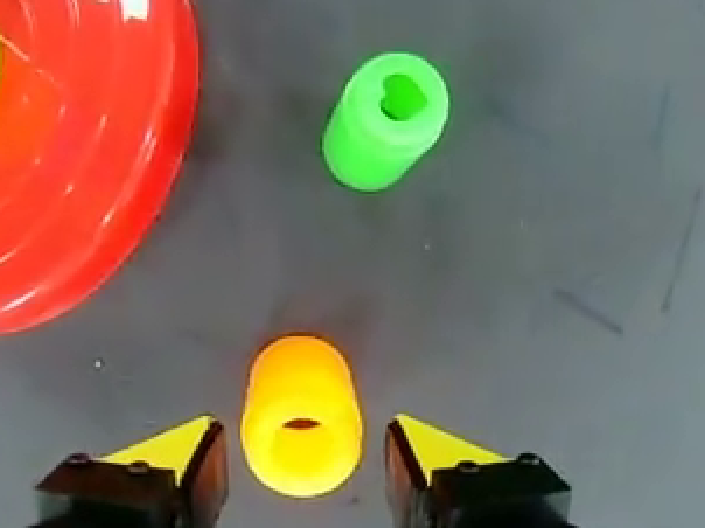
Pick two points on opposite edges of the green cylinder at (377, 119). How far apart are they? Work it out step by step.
Real size ≈ 2.3 cm
Edges: (339, 100), (431, 146)
Apparent size = sqrt((431 - 339)^2 + (146 - 100)^2) = 103 px
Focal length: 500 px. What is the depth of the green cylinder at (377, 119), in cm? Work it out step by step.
Distance = focal length * real size / apparent size = 500 * 2.3 / 103 = 11.2 cm
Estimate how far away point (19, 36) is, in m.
0.127
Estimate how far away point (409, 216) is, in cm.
16.0
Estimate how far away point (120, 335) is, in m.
0.153
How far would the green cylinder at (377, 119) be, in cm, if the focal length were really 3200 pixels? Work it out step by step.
Distance = focal length * real size / apparent size = 3200 * 2.3 / 103 = 71.5 cm
